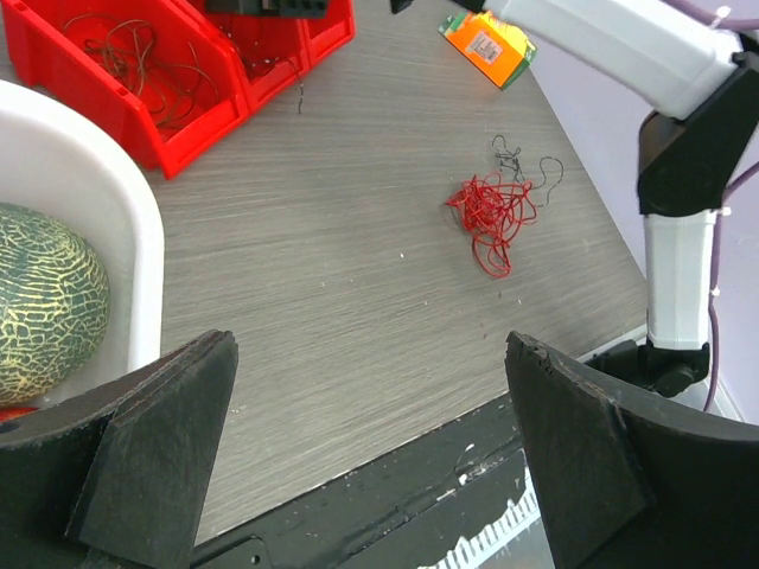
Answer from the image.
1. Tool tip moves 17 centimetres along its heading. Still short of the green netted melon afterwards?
No.
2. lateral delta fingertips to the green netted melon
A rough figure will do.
Left: 17 centimetres.
